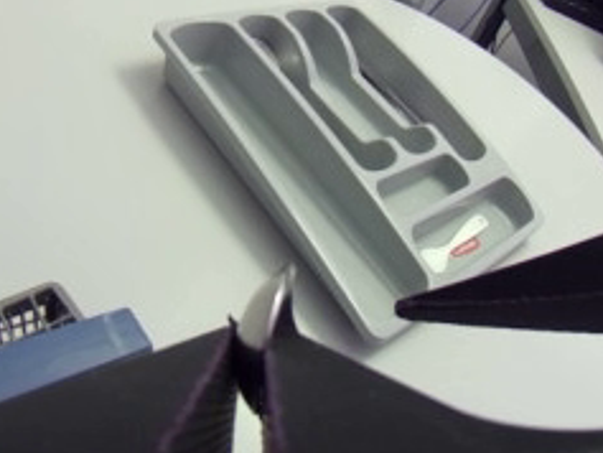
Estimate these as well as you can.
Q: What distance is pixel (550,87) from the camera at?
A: 41.1 inches from the camera.
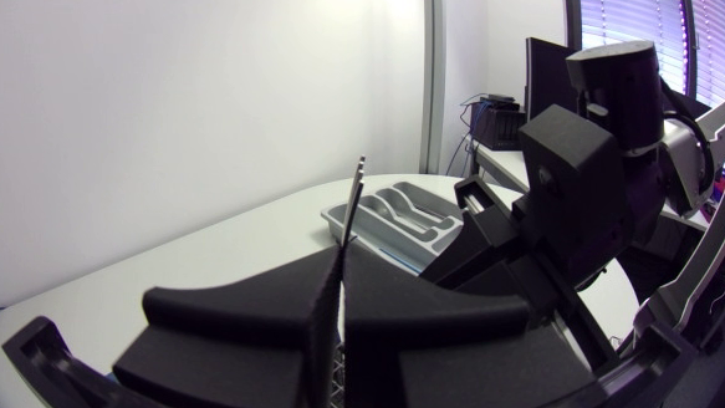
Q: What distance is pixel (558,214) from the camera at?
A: 4.1 inches from the camera.
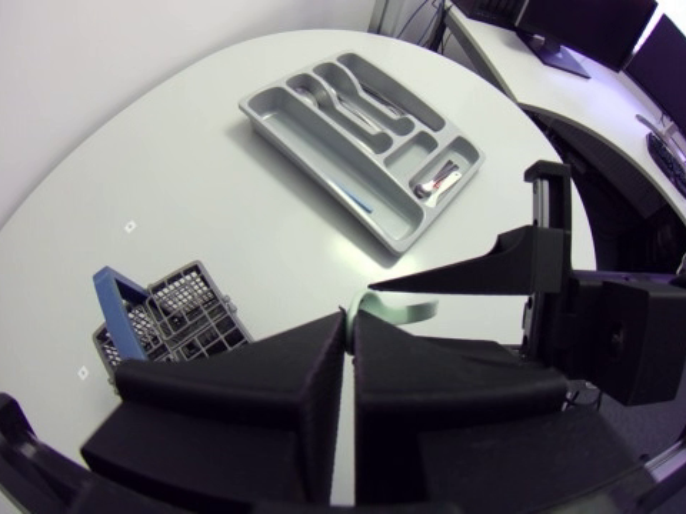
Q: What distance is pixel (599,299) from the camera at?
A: 4.3 inches from the camera.
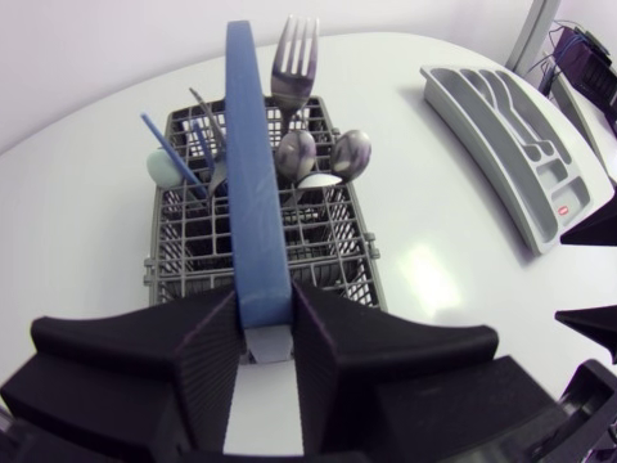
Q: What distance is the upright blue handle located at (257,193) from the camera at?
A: 4.3 inches from the camera.
